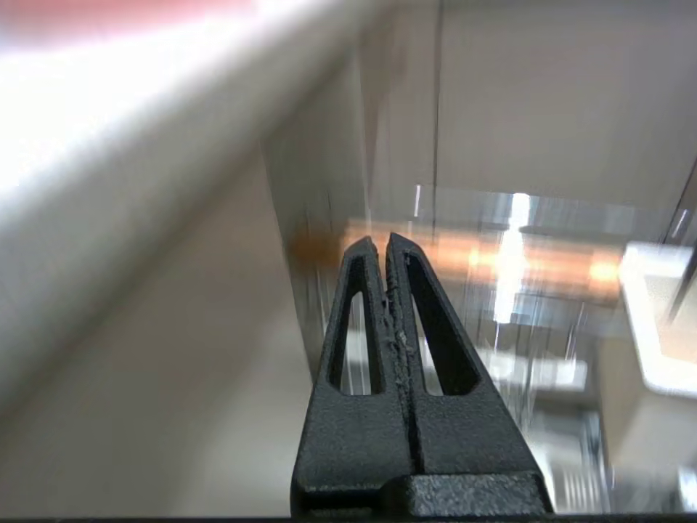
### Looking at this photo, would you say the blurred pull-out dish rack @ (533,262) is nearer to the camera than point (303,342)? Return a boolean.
false

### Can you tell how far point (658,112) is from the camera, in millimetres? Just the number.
551

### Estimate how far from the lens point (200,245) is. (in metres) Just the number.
0.238

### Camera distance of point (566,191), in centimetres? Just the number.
64.1

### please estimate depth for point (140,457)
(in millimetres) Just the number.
208

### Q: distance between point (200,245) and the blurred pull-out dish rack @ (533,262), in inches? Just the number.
14.5

